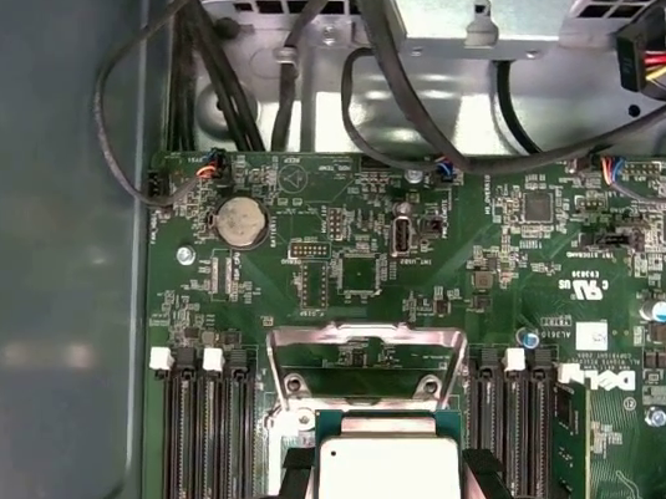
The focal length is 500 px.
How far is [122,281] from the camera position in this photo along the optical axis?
0.632 ft

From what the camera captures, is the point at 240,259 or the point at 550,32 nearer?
the point at 550,32

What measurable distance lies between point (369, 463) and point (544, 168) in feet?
0.454

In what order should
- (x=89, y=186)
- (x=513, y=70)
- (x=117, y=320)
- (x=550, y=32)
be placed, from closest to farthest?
(x=550, y=32) → (x=89, y=186) → (x=117, y=320) → (x=513, y=70)

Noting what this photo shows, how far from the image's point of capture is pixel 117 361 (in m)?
0.189

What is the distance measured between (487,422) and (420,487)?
6.7 cm

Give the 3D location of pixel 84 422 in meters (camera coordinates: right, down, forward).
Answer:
(-0.083, 0.058, 0.165)

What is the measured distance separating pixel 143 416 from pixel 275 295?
0.073 m

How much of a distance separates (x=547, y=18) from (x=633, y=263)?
0.398 ft

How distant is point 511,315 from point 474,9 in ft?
0.400

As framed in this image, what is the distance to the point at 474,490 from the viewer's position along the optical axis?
127 millimetres

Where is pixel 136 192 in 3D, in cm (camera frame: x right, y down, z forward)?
(-7.2, -2.1, 18.3)

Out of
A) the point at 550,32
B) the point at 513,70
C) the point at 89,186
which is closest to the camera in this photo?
the point at 550,32

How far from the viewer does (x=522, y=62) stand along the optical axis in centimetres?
21.7

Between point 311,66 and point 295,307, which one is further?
point 311,66

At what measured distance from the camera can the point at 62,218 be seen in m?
0.153

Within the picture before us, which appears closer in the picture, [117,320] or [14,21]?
[14,21]

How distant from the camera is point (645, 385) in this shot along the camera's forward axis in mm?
196

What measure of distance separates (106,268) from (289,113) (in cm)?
10.1

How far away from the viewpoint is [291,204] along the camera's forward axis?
206 mm

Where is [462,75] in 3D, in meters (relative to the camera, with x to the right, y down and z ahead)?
(0.058, -0.078, 0.220)

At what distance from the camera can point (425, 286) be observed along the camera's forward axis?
20.2 centimetres

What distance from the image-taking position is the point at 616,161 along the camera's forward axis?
0.182m
